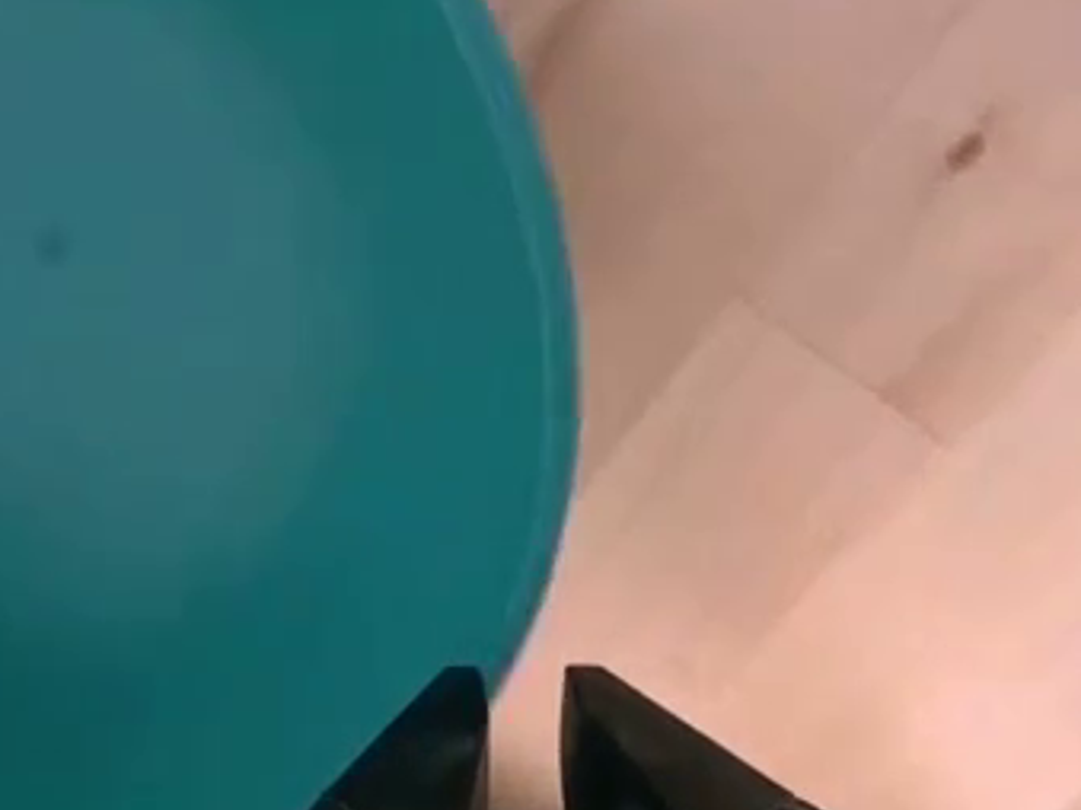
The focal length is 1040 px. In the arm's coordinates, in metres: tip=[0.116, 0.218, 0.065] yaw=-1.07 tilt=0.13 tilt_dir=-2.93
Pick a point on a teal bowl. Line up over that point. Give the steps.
Teal bowl: at (1, 361)
Spot straight below the gripper: (523, 471)
Offset right in the picture ≈ -0.082 m
Offset up in the picture ≈ 0.020 m
Picture right, in the arm's axes = (cos(yaw), sin(yaw)) = (cos(-1.07), sin(-1.07)) = (0.480, -0.877)
Picture up, in the arm's axes = (-sin(yaw), cos(yaw)) = (0.877, 0.480)
Move = offset right × picture right + offset up × picture up = -0.082 × (0.480, -0.877) + 0.020 × (0.877, 0.480) = (-0.022, 0.082) m
New position = tip + move = (0.116, 0.218) + (-0.022, 0.082) = (0.094, 0.300) m
Distance to move = √((-0.022)² + 0.082²) = 0.085 m
Lined up to begin with (within 0.02 m)? 0.085 ≥ 0.02, so no
